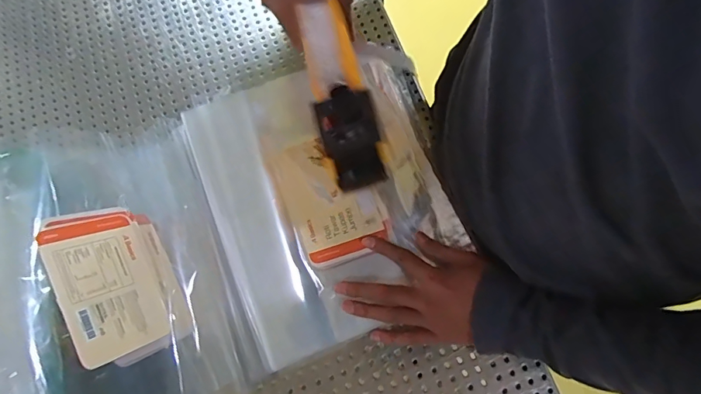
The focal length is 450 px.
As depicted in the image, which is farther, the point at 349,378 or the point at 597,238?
the point at 349,378

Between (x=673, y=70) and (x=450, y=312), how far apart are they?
0.951ft

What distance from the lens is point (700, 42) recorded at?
0.171 m

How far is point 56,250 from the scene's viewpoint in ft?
1.293

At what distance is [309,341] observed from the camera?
0.453 meters

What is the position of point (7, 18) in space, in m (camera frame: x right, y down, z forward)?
(-0.460, -0.239, 0.596)

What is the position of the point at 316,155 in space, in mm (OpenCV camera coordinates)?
(-38, -47, 501)

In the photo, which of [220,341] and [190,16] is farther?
[190,16]

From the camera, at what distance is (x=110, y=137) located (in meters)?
0.532

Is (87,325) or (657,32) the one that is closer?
(657,32)

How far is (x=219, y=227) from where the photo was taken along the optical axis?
0.496 m

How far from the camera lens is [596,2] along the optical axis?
0.201m

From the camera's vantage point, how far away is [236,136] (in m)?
0.521

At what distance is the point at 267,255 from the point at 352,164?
0.164 metres

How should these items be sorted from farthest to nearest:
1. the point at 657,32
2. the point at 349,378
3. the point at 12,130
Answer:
the point at 12,130 > the point at 349,378 > the point at 657,32

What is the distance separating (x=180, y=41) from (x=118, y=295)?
33.6 centimetres

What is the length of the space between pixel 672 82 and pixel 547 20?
0.248ft

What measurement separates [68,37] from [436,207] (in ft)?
1.719

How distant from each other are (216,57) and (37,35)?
247 millimetres

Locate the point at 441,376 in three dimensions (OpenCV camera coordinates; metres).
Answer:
(0.090, 0.177, 0.439)

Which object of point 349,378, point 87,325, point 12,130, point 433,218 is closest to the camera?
point 87,325

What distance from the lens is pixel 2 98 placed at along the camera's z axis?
56.4 cm

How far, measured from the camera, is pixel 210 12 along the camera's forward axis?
594 mm
